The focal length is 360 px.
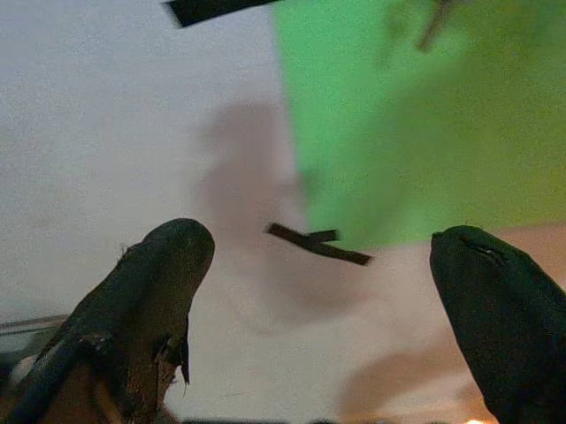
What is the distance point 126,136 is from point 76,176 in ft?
0.215

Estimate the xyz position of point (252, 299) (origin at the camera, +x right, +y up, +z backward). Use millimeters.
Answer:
(-41, -107, -441)

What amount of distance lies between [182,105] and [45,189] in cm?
15.6

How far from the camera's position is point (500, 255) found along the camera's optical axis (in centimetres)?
7.7

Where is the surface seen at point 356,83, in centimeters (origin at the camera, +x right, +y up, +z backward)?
(5.3, 9.7, -27.2)

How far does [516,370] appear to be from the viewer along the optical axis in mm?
65

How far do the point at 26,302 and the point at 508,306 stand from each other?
51.2cm

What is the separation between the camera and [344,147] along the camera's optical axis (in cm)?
31.0

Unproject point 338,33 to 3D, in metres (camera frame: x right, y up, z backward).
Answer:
(0.036, 0.123, -0.248)

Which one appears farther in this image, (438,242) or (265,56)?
(265,56)

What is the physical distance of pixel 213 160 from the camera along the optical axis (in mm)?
311

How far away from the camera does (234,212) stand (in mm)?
351

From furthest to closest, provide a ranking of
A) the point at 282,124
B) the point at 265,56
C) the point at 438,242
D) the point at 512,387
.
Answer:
the point at 282,124 > the point at 265,56 > the point at 438,242 > the point at 512,387

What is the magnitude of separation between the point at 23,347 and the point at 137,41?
38.9 centimetres

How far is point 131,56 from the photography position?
0.250 meters

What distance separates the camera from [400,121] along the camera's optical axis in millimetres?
295

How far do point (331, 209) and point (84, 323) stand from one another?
306 millimetres

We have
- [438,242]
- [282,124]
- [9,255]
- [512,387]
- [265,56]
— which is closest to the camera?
[512,387]

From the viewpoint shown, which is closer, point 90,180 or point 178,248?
point 178,248

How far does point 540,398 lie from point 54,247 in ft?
1.376

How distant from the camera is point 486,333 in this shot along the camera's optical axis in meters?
0.074

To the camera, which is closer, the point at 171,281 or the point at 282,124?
the point at 171,281

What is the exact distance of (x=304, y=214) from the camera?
0.357 meters
